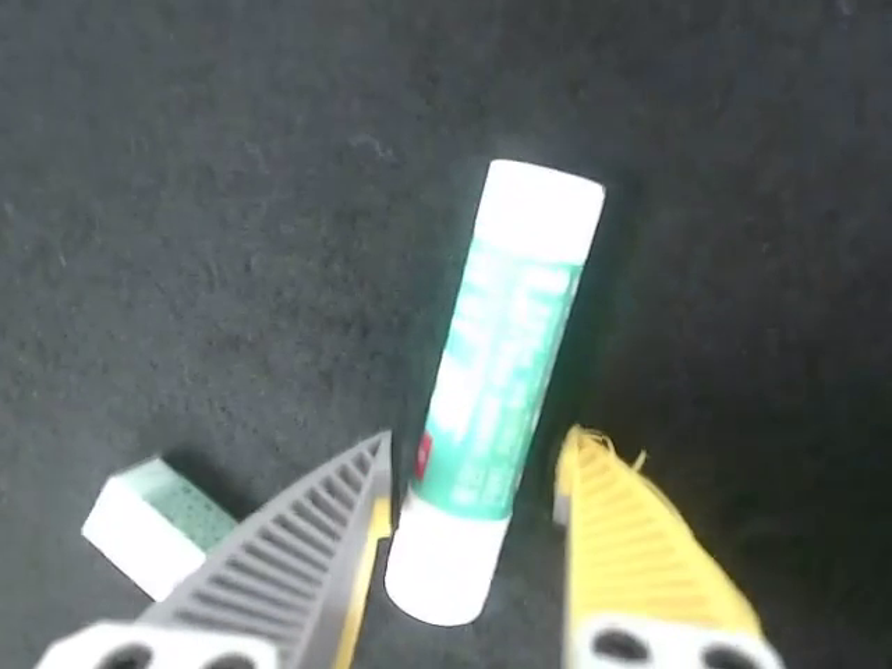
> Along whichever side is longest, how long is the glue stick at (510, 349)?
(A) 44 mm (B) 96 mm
B
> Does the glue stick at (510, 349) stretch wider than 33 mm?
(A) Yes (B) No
B
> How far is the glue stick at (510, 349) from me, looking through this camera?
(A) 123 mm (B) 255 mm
A
